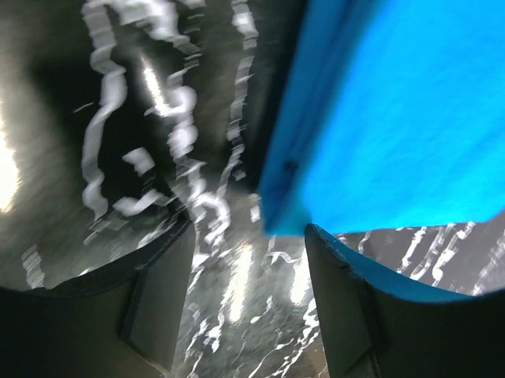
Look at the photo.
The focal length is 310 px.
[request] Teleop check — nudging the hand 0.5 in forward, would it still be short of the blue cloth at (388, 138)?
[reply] Yep.
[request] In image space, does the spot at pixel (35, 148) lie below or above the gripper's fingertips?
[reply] Above.
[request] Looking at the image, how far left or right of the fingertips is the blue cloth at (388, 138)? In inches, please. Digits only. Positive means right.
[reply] +2.5
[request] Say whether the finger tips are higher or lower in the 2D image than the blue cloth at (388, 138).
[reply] Lower.
